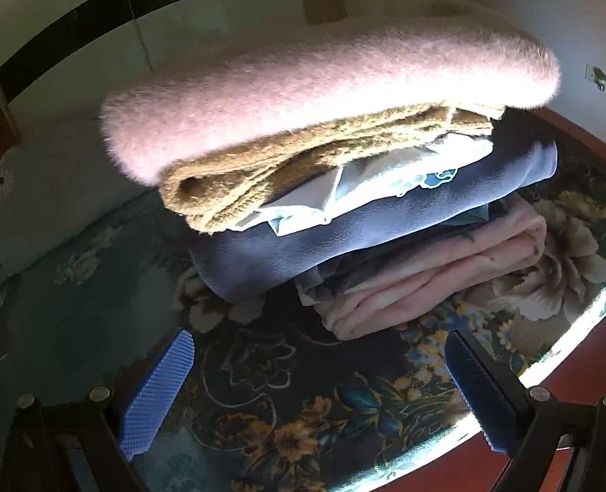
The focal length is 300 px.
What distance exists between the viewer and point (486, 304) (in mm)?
295

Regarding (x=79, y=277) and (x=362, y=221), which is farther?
(x=79, y=277)

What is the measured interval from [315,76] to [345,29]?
4.3 centimetres

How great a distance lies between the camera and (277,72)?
142 millimetres

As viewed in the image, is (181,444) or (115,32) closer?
(181,444)

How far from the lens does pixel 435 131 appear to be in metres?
0.192

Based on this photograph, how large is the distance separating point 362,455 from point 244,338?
0.186m

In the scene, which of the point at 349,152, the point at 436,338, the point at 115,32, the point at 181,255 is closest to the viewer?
the point at 349,152

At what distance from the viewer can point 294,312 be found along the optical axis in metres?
0.347

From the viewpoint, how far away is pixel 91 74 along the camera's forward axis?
121.8cm

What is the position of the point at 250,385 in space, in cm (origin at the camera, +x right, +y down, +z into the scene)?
(-5.8, 15.0, 29.6)

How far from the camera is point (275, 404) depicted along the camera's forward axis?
0.277 meters

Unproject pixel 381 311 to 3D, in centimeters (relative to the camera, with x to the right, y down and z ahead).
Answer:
(8.1, 6.8, 30.0)

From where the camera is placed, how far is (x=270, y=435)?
0.838 feet

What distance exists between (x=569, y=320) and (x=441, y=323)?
0.174 m

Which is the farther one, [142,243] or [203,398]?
[142,243]

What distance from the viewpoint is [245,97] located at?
0.147m

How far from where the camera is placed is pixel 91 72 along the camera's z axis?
1.210 meters

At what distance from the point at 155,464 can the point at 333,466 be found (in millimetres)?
202

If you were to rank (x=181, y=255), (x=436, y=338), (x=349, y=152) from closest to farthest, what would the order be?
1. (x=349, y=152)
2. (x=436, y=338)
3. (x=181, y=255)

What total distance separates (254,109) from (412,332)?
26.4 cm

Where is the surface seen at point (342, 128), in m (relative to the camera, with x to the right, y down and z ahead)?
(0.025, -0.076, 0.184)

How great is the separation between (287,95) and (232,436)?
0.307m
